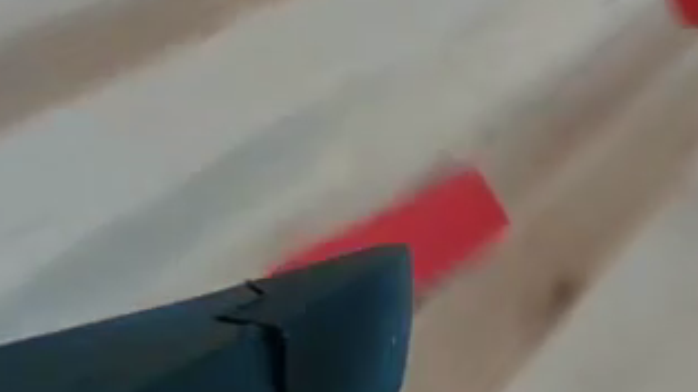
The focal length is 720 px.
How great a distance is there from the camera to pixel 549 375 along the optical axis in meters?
0.277

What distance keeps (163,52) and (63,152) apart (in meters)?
0.052

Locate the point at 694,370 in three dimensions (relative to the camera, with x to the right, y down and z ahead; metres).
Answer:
(0.150, 0.077, 0.298)

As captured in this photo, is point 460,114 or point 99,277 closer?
point 99,277

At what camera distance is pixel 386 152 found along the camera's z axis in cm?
29.4

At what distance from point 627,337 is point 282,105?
17.2 centimetres

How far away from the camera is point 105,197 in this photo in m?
0.256

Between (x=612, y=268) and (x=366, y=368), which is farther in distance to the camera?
(x=612, y=268)

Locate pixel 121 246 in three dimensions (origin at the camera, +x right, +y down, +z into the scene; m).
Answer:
(-0.071, 0.016, 0.251)

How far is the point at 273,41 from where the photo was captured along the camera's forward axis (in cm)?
29.9

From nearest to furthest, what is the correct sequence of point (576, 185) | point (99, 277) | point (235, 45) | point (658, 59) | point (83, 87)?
point (99, 277) → point (83, 87) → point (235, 45) → point (576, 185) → point (658, 59)

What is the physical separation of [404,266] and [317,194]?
177 millimetres

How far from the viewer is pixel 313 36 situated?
305 mm

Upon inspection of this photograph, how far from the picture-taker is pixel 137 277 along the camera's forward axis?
0.817ft

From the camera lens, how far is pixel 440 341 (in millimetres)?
269

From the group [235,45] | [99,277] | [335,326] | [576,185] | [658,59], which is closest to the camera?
[335,326]

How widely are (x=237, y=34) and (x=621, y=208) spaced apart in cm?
18.4

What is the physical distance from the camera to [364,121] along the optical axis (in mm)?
297

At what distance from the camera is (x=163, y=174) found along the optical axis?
0.264 m

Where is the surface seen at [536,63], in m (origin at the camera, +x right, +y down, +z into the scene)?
(0.091, -0.064, 0.340)

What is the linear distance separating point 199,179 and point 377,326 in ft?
0.618

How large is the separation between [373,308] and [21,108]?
8.19 inches

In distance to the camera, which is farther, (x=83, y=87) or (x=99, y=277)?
(x=83, y=87)
